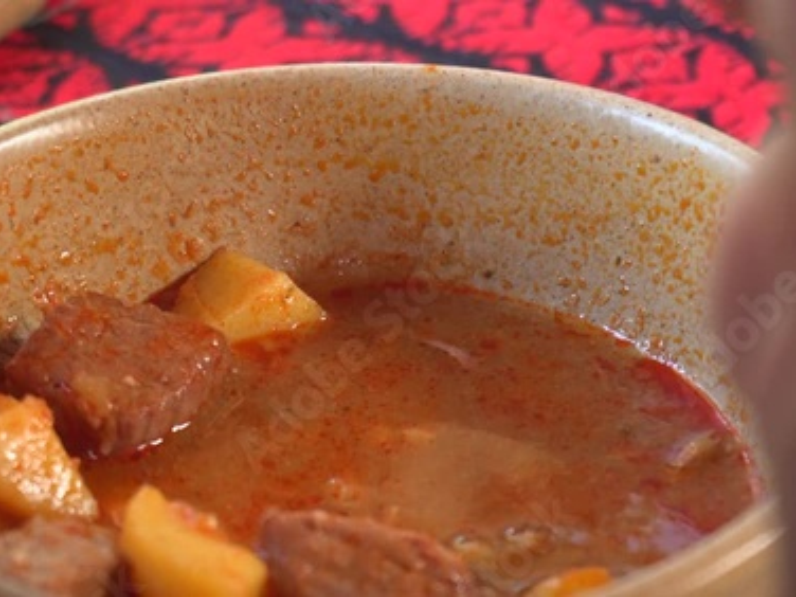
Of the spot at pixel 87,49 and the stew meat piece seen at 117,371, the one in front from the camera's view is the stew meat piece seen at 117,371.
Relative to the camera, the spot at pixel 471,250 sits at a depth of 0.446 m.
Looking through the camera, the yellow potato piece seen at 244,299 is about 0.421 m away.
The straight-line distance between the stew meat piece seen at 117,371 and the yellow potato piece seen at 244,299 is 0.039 m.
